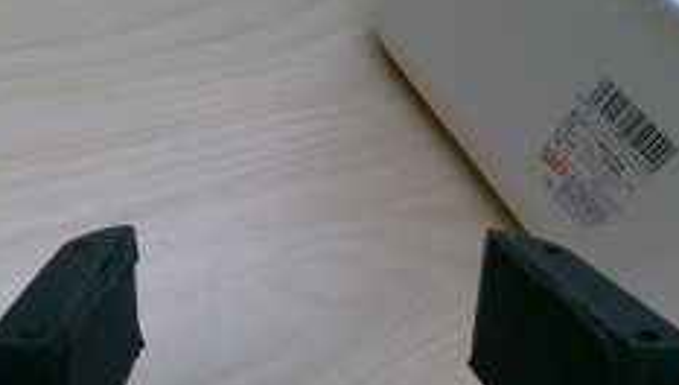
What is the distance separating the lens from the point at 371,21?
266mm

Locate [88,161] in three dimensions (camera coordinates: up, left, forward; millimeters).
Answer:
(10, 78, 189)

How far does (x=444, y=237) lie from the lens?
0.672ft

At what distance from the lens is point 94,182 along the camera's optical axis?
18.5 centimetres

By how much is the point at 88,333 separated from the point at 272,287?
10.7 cm

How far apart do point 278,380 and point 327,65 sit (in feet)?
0.418

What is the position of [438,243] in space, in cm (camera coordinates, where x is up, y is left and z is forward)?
(-1.6, -3.0, 20.3)

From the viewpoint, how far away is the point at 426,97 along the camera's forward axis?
225 millimetres

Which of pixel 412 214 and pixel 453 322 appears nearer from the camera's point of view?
pixel 453 322

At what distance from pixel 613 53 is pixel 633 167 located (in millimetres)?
27

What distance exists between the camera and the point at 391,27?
0.231 m

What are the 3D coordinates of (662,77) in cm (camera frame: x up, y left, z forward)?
(2.5, -7.0, 15.0)

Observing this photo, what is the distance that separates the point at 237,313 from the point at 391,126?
0.310 feet

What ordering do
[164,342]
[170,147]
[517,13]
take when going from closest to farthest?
[164,342]
[517,13]
[170,147]

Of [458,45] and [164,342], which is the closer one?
[164,342]

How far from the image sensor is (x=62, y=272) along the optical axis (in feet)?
0.260

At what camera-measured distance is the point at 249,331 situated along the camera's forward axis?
168mm

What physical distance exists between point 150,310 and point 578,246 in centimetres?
11.9

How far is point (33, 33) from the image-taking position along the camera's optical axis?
0.218 meters

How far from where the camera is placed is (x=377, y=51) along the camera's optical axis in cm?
25.6

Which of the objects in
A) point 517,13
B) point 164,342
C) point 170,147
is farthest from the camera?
point 170,147

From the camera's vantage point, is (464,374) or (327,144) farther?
(327,144)

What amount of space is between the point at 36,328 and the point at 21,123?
0.483 ft
